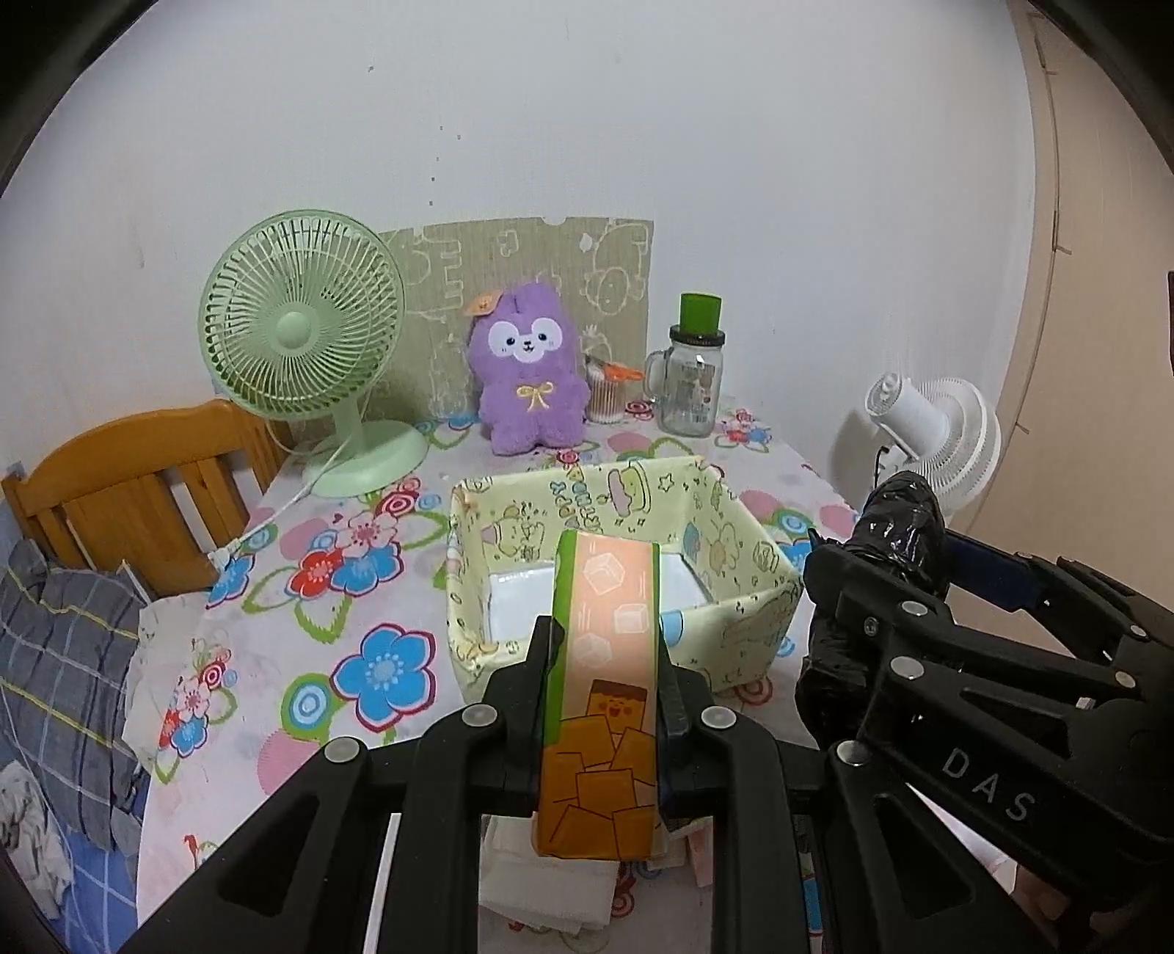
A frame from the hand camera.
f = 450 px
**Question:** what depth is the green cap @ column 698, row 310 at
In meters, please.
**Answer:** 0.498 m.

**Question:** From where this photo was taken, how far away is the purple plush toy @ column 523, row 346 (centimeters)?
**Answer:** Looks like 51.0 cm.

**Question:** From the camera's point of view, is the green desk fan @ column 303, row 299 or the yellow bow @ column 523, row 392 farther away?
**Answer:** The yellow bow is farther.

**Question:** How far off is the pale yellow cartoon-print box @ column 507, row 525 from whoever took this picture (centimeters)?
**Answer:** 33.3 cm or so.

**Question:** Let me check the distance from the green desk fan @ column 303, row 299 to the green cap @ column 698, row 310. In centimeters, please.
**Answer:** That's roughly 43.3 cm.

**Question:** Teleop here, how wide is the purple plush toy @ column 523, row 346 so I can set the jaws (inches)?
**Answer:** 4.8 in

